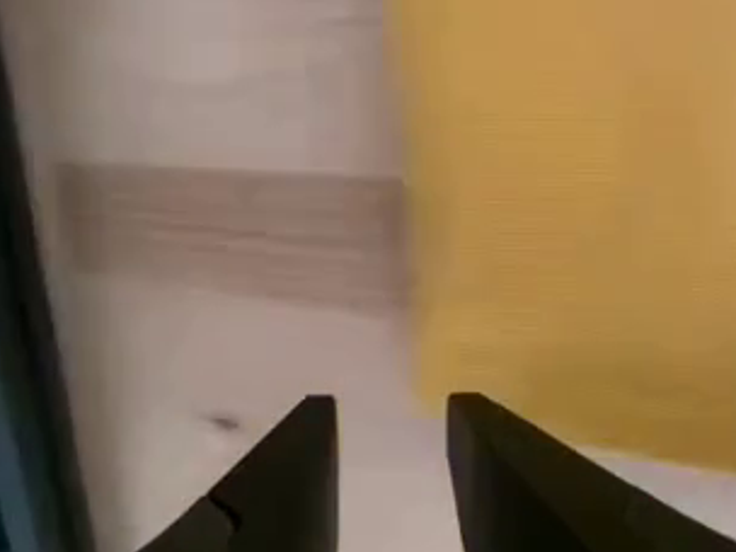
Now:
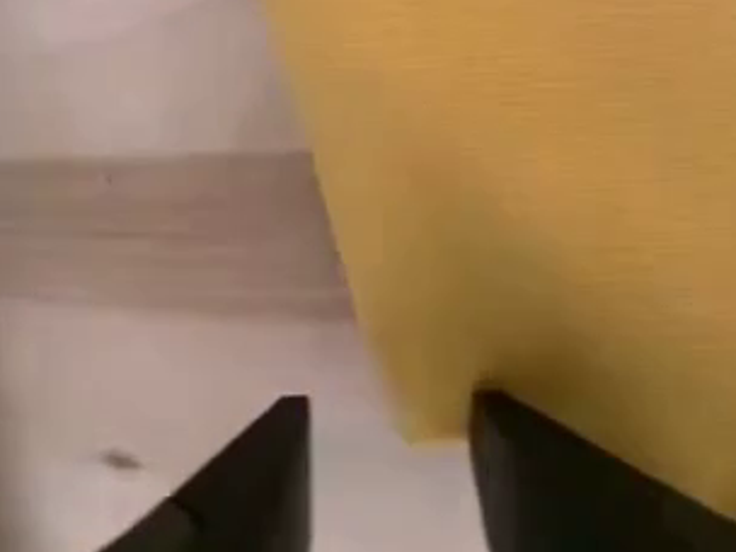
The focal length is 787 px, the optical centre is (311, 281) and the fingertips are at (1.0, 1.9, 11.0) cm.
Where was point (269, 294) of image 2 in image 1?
[358, 291]
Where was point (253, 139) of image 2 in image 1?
[369, 167]
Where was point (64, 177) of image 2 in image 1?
[207, 185]
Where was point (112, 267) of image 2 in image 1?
[236, 260]
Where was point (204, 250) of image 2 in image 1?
[314, 252]
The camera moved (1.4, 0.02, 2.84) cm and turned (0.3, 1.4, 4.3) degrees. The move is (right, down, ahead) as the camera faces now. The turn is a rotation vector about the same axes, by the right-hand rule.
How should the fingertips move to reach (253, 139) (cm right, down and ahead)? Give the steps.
In image 1: (369, 167)
Lens distortion: small
With the camera's turn undone = (369, 167) rotated by (-0.3, -1.4, -4.3) degrees = (341, 168)
Shift in x = 341 - 253 = 88 px
Pixels from centre = 341 - 311 = 30 px
Depth = (focal length * move right - pixels from centre * move ahead) / shift = (787 * 1.4 - 30 * 2.84) / 88 = (1101.8 - 85.2) / 88 = 1016.6 / 88 = 11.6 cm
Right of the camera = (x - centre x) * depth / focal length = (253 - 311) * 11.6 / 787 = -0.9 cm
Down from the camera = (y - centre y) * depth / focal length = (139 - 281) * 11.6 / 787 = -2.1 cm
Offset = (right, down, depth) - fingertips = (-0.9, -2.1, 11.6) - (1.0, 1.9, 11.0) = (-1.9, -4.0, 0.6) cm
Between the fingers? no
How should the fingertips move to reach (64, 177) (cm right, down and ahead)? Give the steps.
In image 1: (207, 185)
Lens distortion: small
With the camera's turn undone = (207, 185) rotated by (-0.3, -1.4, -4.3) degrees = (181, 198)
Shift in x = 181 - 64 = 117 px
Pixels from centre = 181 - 311 = -130 px
Depth = (focal length * move right - pixels from centre * move ahead) / shift = (787 * 1.4 - (-130) * 2.84) / 117 = (1101.8 - (-369.2)) / 117 = 1471 / 117 = 12.6 cm
Right of the camera = (x - centre x) * depth / focal length = (64 - 311) * 12.6 / 787 = -4.0 cm
Down from the camera = (y - centre y) * depth / focal length = (177 - 281) * 12.6 / 787 = -1.7 cm
Offset = (right, down, depth) - fingertips = (-4.0, -1.7, 12.6) - (1.0, 1.9, 11.0) = (-5.0, -3.6, 1.6) cm
Between the fingers? no
